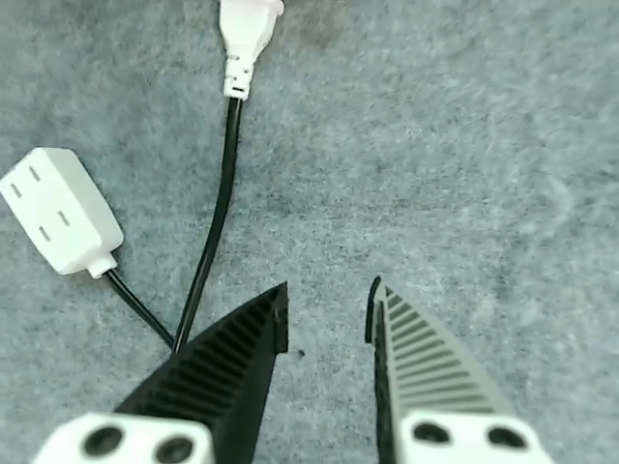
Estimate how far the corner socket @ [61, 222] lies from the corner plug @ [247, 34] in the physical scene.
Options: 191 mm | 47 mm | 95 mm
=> 95 mm
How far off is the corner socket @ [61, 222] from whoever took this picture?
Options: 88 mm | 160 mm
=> 160 mm
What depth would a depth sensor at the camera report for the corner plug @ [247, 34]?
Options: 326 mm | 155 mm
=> 155 mm
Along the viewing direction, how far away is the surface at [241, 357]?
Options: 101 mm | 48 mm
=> 101 mm
